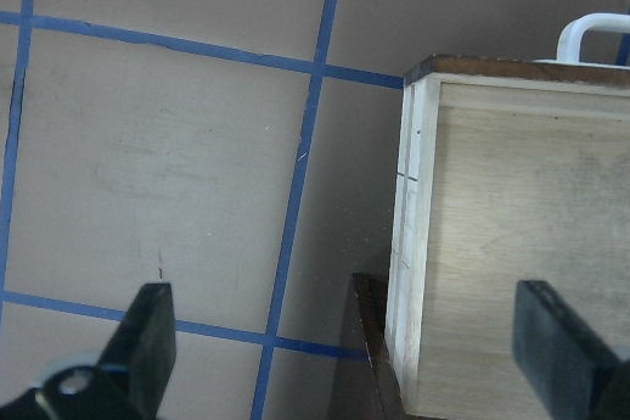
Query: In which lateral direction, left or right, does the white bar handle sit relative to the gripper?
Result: Right, judging by the image.
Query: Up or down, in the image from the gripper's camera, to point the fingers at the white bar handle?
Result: Up.
